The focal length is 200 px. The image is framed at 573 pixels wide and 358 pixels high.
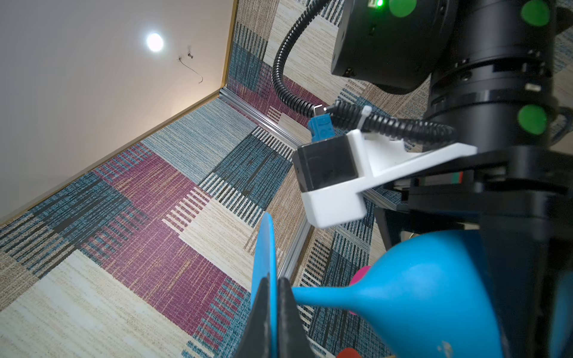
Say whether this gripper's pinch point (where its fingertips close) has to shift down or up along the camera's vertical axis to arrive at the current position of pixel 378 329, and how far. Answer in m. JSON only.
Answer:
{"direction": "down", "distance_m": 0.024}

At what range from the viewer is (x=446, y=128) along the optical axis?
0.366 feet

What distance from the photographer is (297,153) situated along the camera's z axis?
0.112 meters

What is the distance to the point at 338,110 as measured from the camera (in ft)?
0.403

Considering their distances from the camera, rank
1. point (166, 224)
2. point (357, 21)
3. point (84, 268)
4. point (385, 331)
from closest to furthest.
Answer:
point (385, 331) → point (357, 21) → point (84, 268) → point (166, 224)

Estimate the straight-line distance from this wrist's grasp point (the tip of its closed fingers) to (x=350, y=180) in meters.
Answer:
0.064

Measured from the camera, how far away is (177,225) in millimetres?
530

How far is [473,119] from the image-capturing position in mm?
112

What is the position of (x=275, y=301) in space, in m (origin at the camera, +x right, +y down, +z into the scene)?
(0.000, 0.046, 0.076)

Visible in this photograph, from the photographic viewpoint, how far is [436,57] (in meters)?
0.123

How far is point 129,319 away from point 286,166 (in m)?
0.609

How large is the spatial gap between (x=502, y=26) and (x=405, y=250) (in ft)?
0.420

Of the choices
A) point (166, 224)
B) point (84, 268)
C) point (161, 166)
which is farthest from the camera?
point (161, 166)

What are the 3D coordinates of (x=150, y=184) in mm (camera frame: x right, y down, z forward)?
(-346, 29, 560)

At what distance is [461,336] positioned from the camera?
0.295 feet

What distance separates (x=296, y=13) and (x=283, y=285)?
2.375ft

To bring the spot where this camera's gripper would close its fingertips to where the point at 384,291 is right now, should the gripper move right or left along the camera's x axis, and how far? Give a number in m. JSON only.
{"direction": "right", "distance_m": 0.056}

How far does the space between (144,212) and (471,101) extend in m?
0.614

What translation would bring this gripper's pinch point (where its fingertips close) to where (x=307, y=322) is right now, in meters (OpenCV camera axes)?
(0.088, 0.320, 0.439)

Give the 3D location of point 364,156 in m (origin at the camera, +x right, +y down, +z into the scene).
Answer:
(0.047, -0.008, 0.106)

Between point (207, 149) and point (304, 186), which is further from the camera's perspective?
point (207, 149)

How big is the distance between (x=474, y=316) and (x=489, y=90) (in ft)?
0.353

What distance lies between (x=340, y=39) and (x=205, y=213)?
0.541 m

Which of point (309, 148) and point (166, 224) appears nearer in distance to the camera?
point (309, 148)

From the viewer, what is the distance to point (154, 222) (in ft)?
1.682

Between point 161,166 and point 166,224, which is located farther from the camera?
point 161,166

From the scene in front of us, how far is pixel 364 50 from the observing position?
5.05 inches
